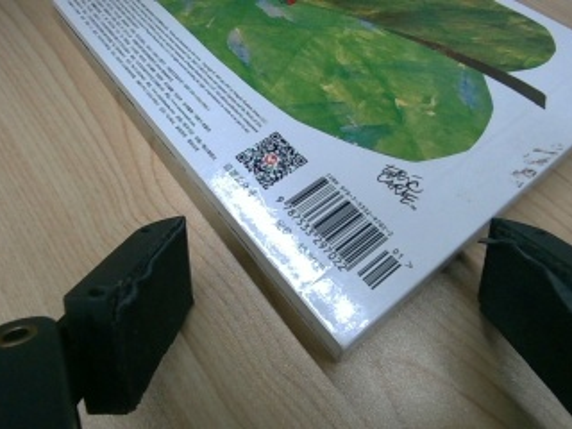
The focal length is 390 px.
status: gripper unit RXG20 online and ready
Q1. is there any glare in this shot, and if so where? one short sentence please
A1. yes, there's shiny glare on the white cover near the barcode and the book's corner.

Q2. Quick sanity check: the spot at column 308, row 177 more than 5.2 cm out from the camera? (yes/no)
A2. Yes

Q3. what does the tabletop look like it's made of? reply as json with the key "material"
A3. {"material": "wood or wood-look laminate"}

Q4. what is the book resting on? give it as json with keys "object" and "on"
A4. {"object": "book", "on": "table"}

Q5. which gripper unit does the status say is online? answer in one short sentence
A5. the status says gripper unit RXG20 is online.

